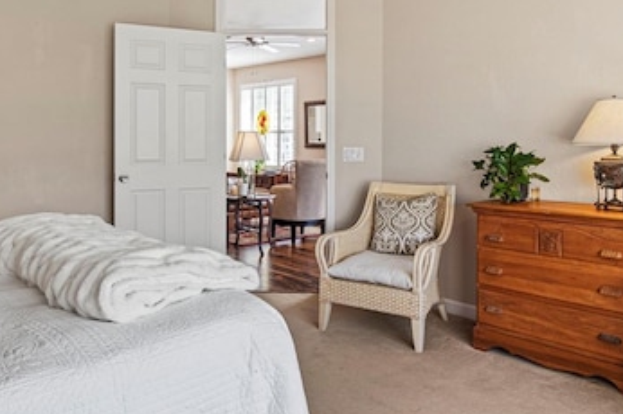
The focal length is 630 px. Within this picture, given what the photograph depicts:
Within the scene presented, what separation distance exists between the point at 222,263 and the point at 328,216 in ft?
10.1

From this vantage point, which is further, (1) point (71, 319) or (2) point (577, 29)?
(2) point (577, 29)

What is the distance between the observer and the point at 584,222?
3.06 metres

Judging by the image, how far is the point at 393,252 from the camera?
3.96 m

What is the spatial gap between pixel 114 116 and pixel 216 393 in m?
3.44

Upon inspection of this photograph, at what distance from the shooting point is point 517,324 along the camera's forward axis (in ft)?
11.0

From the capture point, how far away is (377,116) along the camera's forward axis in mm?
4701

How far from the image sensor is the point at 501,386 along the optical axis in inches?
117

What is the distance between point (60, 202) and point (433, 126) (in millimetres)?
2638

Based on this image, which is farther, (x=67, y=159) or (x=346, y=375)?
(x=67, y=159)

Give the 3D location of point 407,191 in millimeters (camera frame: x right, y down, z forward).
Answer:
(654, -100, 4294)

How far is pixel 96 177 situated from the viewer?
4516 mm

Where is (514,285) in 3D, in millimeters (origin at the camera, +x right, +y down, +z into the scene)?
(1083, 423, 3361)

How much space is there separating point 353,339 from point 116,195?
1.99 meters

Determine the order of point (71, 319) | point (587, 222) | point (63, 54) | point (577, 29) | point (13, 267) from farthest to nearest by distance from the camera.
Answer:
point (63, 54), point (577, 29), point (587, 222), point (13, 267), point (71, 319)

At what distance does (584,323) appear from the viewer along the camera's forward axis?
10.0ft

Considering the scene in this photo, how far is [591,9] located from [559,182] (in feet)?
3.19

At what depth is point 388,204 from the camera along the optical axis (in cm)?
415

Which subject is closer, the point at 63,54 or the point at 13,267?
the point at 13,267

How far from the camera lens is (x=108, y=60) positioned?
455cm

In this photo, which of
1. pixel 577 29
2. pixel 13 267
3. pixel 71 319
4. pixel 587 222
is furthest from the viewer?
pixel 577 29

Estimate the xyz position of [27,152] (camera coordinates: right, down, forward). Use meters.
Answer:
(-1.90, -0.36, 4.18)

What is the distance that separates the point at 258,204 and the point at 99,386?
20.3 ft
